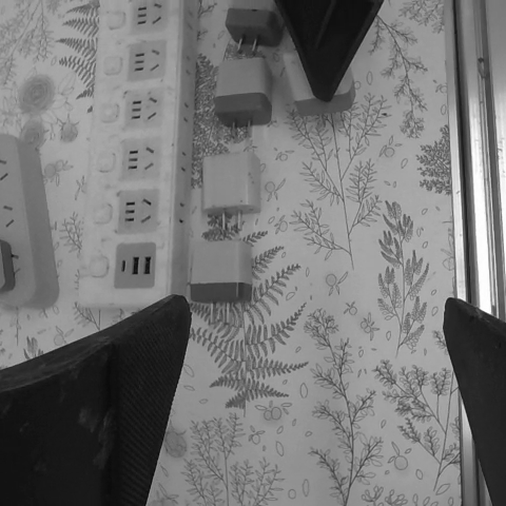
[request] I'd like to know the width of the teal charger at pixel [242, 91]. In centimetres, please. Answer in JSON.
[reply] {"estimate_cm": 4.4}
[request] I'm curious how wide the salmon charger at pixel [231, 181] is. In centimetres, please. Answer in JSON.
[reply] {"estimate_cm": 4.4}
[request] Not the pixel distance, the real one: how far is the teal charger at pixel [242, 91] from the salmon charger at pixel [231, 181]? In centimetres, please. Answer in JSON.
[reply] {"estimate_cm": 7.2}
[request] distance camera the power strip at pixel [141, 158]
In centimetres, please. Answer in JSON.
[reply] {"estimate_cm": 32.1}
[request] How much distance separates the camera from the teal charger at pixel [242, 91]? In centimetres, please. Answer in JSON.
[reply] {"estimate_cm": 31.6}
